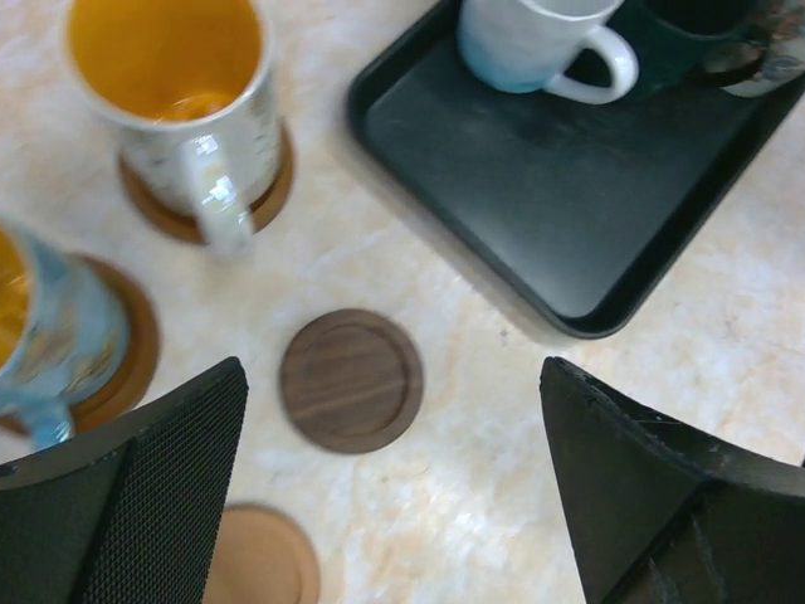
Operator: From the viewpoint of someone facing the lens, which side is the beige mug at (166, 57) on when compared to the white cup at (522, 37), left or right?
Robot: right
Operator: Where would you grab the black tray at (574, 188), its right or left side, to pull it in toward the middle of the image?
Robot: left
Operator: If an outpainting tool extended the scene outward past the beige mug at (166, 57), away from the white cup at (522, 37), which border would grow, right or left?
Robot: left
